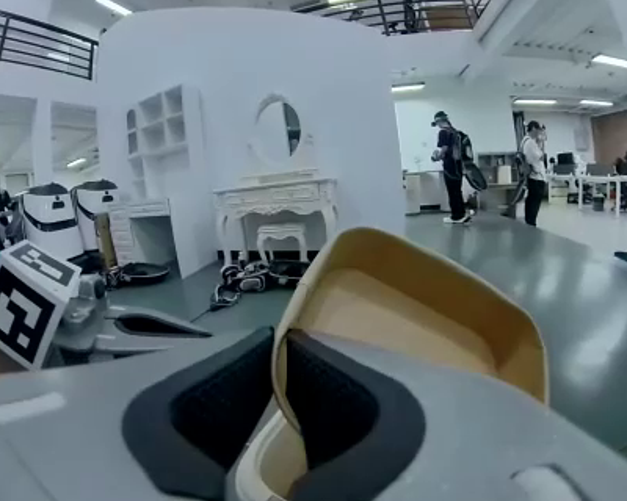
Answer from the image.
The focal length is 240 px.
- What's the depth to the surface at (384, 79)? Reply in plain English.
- The camera is 1.60 m from the surface at (384, 79).
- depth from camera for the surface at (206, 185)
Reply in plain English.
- Around 2.17 m.
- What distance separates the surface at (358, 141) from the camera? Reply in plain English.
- I'd estimate 1.81 m.
